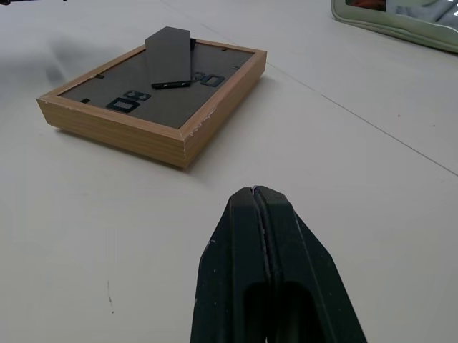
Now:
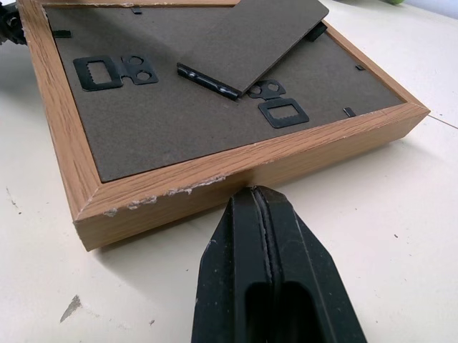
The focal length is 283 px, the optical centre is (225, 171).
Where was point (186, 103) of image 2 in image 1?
moved
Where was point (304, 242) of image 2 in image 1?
on the gripper
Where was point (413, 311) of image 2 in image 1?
out of view
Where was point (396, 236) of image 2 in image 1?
out of view
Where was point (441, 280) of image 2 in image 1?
out of view
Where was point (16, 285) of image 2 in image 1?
out of view
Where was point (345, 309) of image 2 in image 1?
on the gripper
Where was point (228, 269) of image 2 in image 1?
on the gripper
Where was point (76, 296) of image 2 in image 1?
out of view
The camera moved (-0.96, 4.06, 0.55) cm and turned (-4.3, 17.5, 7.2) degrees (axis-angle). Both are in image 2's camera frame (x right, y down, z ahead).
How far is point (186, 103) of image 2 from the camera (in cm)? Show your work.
In image 1: it moved, so can't triangulate
Depth by eye ≈ 11.4 cm
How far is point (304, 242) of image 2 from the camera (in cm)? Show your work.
In image 1: it moves with the camera, so can't triangulate
Depth by eye ≈ 6.5 cm
